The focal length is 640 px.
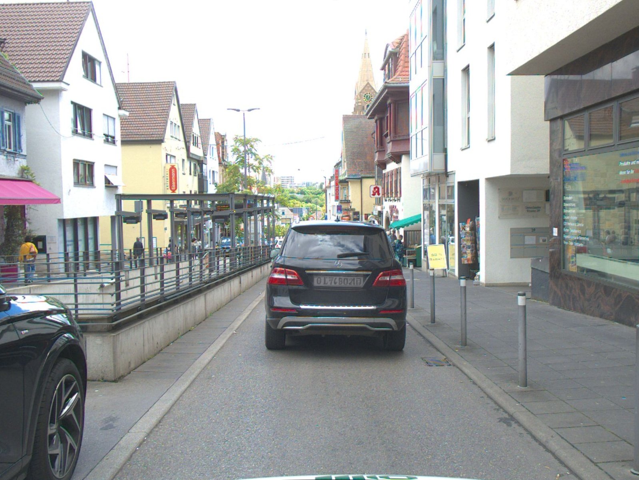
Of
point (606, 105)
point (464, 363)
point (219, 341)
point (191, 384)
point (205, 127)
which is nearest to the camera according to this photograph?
point (191, 384)

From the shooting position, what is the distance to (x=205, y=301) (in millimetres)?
11721

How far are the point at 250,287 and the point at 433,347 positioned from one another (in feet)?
34.7

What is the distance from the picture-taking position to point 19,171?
26.5 metres

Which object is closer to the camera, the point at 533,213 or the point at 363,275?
the point at 363,275

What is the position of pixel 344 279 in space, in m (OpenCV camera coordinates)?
(0.32, 0.47, 8.04)

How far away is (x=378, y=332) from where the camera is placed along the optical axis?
332 inches

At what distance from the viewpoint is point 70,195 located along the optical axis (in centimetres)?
3100

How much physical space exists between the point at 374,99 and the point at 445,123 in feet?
48.7

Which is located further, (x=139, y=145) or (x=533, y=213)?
(x=139, y=145)

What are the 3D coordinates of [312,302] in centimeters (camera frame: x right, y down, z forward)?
(-9, 74, 804)

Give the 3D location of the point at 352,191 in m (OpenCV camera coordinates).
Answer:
(3.63, -5.00, 69.60)

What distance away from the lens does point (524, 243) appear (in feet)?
59.2

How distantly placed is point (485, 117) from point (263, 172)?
21.6 metres

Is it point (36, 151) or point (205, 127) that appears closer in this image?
point (36, 151)

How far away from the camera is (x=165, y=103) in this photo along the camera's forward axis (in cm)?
5322

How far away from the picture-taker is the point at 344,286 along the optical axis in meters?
8.15

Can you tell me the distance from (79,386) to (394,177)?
34840 millimetres

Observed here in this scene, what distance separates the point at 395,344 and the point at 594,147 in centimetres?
513

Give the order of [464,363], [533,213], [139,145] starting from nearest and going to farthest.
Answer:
[464,363] → [533,213] → [139,145]

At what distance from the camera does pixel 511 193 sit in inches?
707

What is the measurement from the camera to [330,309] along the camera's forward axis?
25.9ft

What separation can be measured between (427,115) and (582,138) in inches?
417
